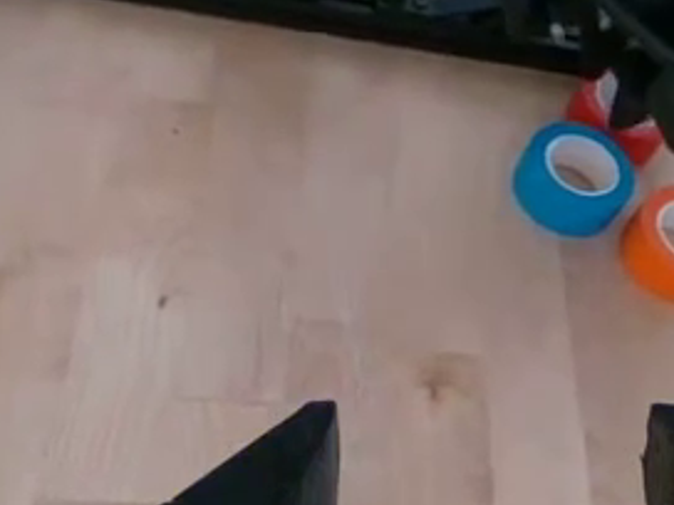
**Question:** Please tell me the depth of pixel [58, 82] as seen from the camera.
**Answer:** About 433 mm

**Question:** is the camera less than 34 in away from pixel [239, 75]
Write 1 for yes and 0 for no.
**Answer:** 1

